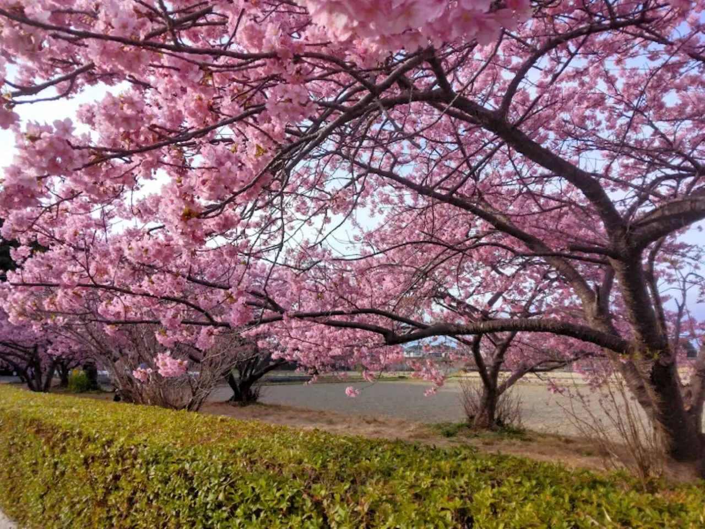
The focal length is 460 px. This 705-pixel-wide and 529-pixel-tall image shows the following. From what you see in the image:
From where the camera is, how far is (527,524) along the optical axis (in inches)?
68.4

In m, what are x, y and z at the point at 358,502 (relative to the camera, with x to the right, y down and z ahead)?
(0.03, 1.08, 2.08)

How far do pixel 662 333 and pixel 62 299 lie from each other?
6112mm

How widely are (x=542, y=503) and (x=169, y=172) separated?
3074 mm

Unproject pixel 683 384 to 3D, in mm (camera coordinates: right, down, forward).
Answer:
(4183, 1515, 5809)

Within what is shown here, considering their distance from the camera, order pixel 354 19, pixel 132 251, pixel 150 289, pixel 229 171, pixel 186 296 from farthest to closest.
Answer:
pixel 186 296, pixel 150 289, pixel 132 251, pixel 229 171, pixel 354 19

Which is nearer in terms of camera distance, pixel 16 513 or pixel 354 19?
pixel 354 19

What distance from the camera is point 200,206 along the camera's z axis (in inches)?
113

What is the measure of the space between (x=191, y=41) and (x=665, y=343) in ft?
15.5

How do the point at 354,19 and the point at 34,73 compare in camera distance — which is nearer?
the point at 354,19

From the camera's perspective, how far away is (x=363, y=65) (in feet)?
9.11

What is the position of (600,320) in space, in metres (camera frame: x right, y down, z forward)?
(2.65, 0.60, 4.90)

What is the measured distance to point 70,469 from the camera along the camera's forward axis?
12.6 feet

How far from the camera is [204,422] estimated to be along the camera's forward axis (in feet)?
14.5

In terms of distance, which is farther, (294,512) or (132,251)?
(132,251)

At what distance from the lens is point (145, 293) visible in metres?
4.59

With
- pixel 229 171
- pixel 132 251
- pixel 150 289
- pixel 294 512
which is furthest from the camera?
pixel 150 289

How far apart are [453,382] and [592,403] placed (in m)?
10.7

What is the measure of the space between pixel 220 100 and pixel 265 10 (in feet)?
2.17

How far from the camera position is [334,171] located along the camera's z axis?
6.06 meters

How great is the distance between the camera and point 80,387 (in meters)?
19.4

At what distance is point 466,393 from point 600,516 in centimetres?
826

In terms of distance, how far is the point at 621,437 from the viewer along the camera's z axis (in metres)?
4.61
